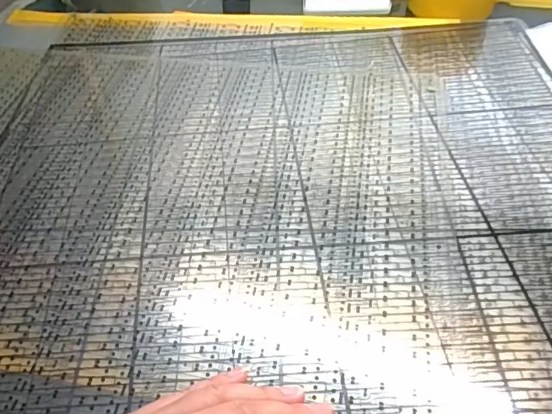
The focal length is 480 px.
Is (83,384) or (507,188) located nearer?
(83,384)

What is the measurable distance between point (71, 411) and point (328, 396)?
0.146m

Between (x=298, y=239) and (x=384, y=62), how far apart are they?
25.0 cm

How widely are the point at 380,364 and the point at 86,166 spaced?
27.9cm

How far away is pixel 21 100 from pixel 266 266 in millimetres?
329

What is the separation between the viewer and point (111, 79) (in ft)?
1.613

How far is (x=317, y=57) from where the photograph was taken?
515 millimetres

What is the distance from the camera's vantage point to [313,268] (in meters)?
0.327

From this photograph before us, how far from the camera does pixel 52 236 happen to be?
34.1 centimetres

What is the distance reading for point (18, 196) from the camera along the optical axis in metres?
0.369

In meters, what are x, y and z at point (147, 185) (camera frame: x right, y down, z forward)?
(-0.105, -0.017, 0.378)

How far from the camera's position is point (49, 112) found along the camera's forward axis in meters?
0.451

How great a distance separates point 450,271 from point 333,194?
9.9cm

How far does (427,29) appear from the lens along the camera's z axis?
0.552 meters

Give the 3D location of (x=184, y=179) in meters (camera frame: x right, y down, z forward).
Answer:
(-0.076, -0.022, 0.384)

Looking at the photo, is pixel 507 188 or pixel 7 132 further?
pixel 7 132

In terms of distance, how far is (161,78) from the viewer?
49.0 centimetres

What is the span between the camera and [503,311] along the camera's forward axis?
31.0 centimetres

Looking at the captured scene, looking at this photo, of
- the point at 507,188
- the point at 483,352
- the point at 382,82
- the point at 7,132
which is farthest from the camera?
the point at 382,82

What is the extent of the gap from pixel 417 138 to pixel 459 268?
13.5cm

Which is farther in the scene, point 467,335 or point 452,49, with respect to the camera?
point 452,49

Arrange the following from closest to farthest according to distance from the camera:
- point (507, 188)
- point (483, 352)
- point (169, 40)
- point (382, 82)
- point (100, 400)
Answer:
point (100, 400) < point (483, 352) < point (507, 188) < point (382, 82) < point (169, 40)

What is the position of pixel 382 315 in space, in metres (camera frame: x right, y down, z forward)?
(0.063, 0.067, 0.303)
